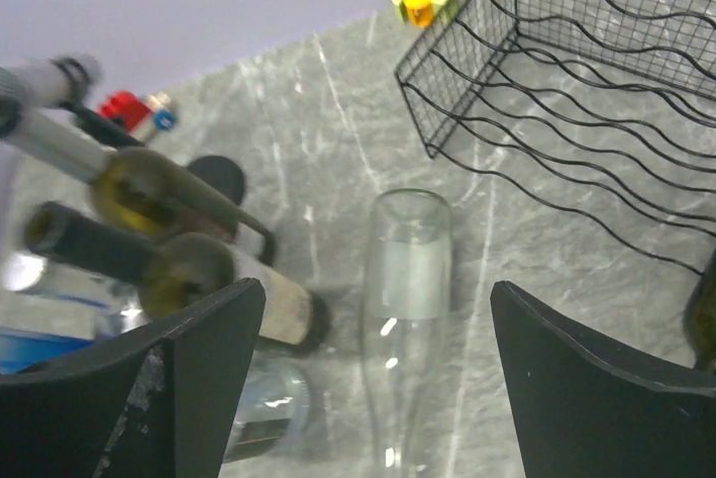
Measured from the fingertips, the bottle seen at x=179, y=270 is 7.5 inches away.
